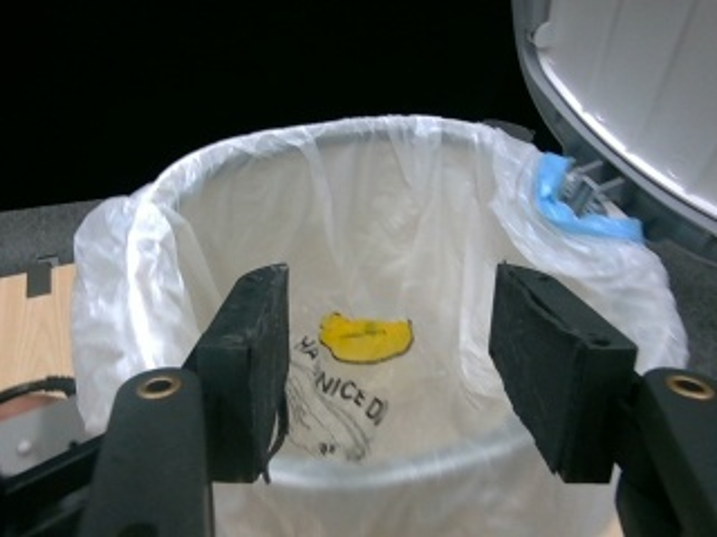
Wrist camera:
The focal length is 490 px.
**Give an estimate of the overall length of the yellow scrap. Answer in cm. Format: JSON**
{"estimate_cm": 5.7}

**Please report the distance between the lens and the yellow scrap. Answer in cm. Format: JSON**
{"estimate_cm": 29.4}

